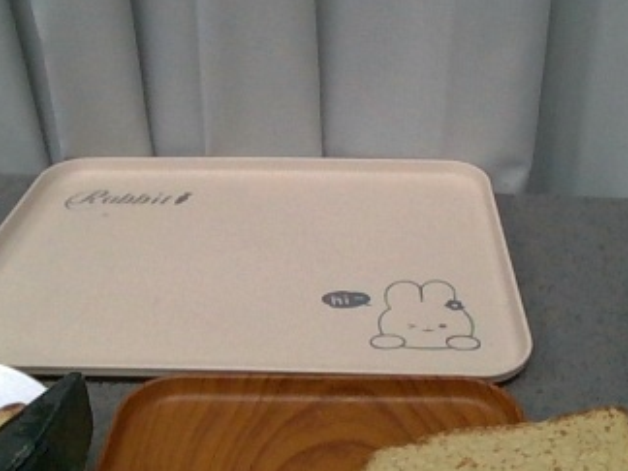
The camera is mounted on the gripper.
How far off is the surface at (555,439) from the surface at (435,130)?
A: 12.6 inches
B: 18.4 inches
A: 12.6 inches
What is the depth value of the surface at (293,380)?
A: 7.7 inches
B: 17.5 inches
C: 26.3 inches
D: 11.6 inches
B: 17.5 inches
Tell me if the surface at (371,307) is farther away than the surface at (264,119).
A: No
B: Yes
A: No
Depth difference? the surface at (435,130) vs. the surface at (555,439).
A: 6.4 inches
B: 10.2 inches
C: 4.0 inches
B: 10.2 inches
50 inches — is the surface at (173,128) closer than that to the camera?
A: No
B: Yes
B: Yes
